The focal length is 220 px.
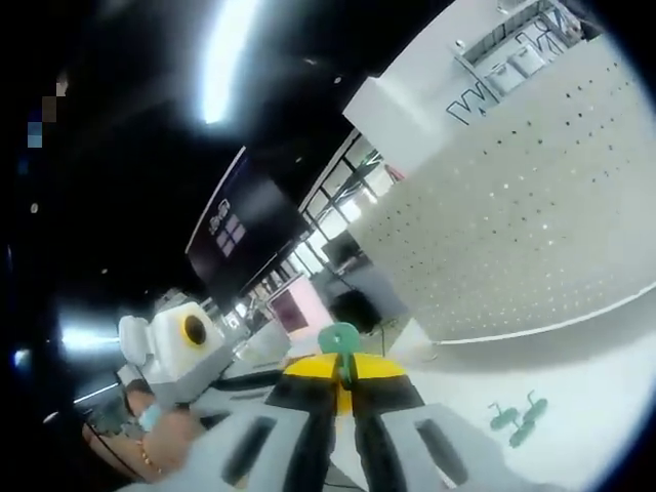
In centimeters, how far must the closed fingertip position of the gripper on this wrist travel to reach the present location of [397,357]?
51.2

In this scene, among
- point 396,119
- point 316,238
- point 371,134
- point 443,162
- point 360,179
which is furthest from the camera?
point 316,238

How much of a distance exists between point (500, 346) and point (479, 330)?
0.06 m

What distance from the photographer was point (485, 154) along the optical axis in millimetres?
211

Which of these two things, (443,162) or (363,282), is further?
(363,282)

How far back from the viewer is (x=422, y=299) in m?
0.43

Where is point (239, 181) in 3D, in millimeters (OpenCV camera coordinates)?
(-319, -216, 598)

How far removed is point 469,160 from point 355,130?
3.89m

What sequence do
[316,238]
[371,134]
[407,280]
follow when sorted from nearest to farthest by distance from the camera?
[407,280]
[371,134]
[316,238]

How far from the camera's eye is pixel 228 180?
611 millimetres

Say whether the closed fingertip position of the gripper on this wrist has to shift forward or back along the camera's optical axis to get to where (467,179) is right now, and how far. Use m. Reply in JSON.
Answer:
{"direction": "forward", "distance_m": 0.119}

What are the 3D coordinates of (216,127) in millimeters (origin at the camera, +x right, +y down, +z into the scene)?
(-1320, -1308, 1736)

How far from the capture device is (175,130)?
1.37 metres

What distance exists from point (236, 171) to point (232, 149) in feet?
7.09

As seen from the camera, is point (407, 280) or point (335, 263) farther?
point (335, 263)

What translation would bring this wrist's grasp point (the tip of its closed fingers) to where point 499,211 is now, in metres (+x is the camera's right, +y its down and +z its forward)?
(0.204, -0.110, 0.108)

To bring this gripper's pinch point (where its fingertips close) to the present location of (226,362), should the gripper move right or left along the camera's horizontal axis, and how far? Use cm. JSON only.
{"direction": "left", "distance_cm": 10.6}

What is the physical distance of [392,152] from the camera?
2.58 metres

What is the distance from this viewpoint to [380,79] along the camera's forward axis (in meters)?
2.17

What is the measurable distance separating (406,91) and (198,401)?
303.9 cm

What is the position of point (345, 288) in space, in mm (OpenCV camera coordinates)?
(56, 495, 2873)

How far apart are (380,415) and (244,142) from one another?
2.88 metres

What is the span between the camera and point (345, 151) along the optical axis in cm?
389.7

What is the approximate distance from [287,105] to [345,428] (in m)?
2.80

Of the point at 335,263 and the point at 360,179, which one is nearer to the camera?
the point at 335,263

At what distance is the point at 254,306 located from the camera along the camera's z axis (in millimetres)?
4560

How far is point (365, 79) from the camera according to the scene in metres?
2.23
